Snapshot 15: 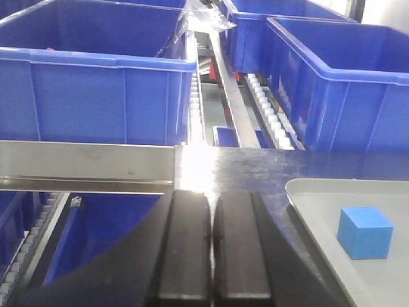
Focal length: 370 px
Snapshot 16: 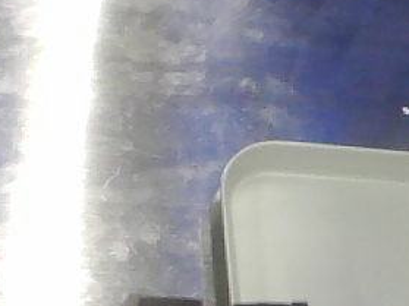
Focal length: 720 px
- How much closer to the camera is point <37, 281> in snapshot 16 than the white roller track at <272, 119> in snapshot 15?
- 482 millimetres.
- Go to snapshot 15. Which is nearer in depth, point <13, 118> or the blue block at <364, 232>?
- The blue block at <364, 232>.
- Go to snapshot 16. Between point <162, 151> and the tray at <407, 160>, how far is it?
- 130 millimetres.
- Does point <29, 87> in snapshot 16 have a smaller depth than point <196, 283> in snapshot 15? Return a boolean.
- False
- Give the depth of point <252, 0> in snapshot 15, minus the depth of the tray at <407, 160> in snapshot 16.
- 827 millimetres.
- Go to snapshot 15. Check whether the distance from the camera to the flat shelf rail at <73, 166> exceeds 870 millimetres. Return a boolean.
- False
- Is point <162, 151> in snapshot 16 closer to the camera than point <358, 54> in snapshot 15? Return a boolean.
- True
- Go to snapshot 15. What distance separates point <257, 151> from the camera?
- 604 millimetres.
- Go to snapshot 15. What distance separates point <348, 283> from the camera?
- 345 millimetres.
